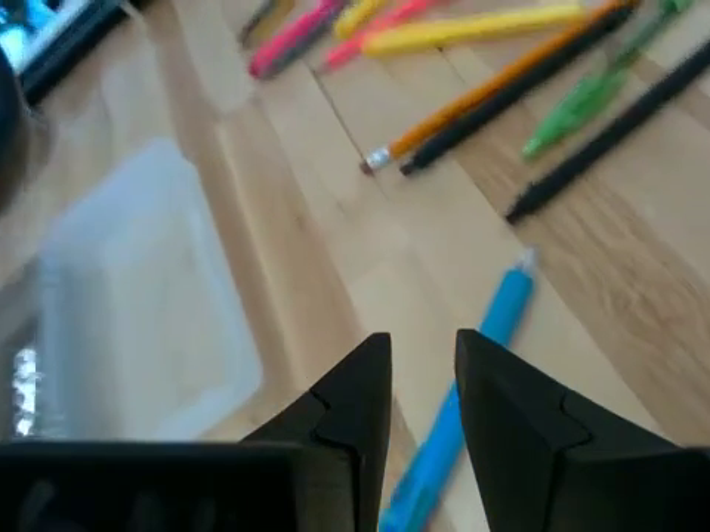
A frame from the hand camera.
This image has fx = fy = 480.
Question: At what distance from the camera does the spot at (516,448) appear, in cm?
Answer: 6.8 centimetres

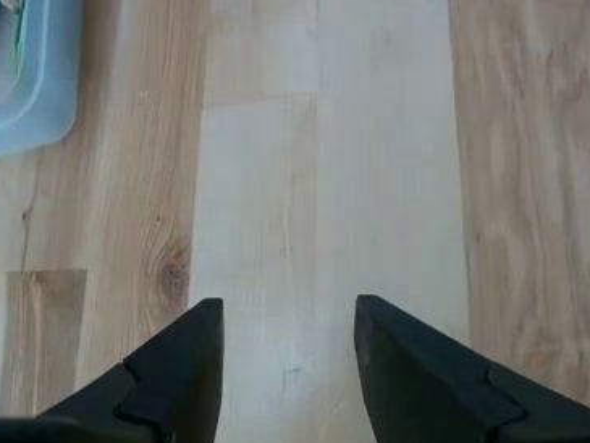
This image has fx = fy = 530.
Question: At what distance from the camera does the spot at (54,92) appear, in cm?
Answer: 19.1 centimetres

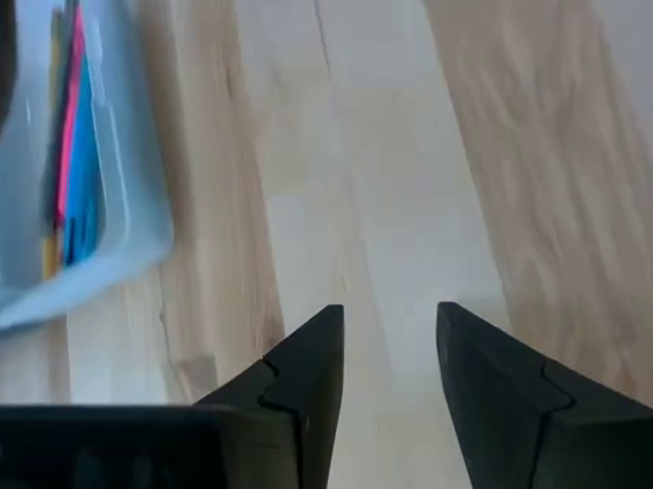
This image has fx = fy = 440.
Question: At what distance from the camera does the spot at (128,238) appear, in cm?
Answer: 19.6 centimetres

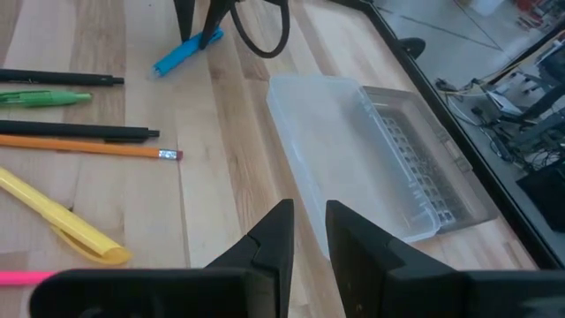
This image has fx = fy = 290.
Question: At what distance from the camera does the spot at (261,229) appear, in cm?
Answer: 7.9 centimetres

